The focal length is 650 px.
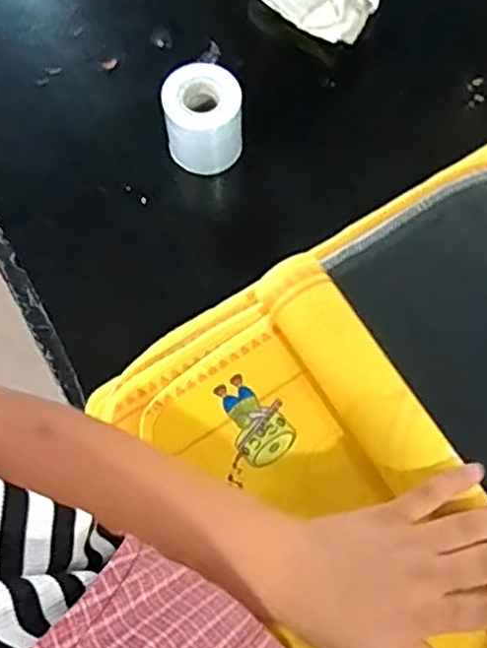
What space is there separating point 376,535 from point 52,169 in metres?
0.427

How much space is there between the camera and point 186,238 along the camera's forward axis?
0.562 metres

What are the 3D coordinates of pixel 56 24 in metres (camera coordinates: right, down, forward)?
(-0.186, -0.298, 0.662)

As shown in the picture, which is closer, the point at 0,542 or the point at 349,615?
the point at 0,542

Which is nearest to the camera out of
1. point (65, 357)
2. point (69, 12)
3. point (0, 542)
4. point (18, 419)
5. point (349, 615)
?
point (0, 542)

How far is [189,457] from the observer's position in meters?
0.472

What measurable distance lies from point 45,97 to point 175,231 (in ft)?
0.662

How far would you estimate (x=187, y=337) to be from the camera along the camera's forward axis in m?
0.518

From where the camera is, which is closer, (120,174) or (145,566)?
(145,566)

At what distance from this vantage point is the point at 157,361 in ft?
1.669

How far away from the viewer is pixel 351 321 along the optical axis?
45.5 centimetres

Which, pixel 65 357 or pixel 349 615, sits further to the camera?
pixel 65 357

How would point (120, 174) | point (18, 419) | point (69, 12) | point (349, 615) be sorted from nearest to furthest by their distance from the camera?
point (18, 419)
point (349, 615)
point (120, 174)
point (69, 12)

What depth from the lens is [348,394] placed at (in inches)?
17.70

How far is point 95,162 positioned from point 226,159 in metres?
0.120

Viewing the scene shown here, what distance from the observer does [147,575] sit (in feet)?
0.823

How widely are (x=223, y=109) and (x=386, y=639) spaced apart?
42.0cm

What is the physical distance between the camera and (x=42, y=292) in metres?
0.552

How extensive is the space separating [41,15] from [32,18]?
1.0 cm

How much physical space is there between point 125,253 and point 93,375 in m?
0.110

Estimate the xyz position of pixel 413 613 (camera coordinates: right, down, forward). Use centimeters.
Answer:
(10.2, 17.3, 37.7)

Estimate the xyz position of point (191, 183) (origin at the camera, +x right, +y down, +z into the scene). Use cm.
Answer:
(-4.6, -12.6, 58.8)

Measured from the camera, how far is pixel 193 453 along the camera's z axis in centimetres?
47.4
